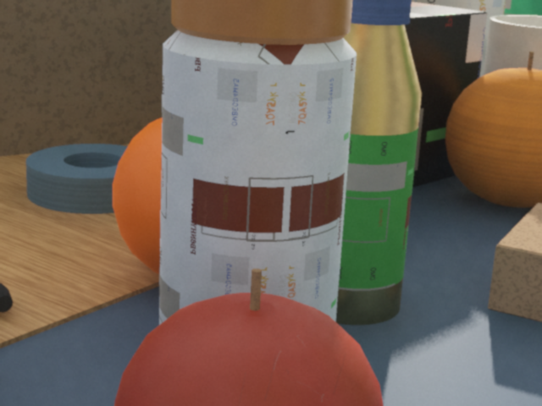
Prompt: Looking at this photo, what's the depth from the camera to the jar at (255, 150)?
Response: 0.274 m

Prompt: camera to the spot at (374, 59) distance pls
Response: 0.349 m

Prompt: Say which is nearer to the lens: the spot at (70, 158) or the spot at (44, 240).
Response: The spot at (44, 240)

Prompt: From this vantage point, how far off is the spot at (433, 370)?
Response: 0.342 m

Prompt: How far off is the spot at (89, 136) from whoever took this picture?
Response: 0.606 m

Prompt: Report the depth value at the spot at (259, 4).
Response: 0.264 m

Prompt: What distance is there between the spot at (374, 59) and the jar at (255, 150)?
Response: 0.094 m

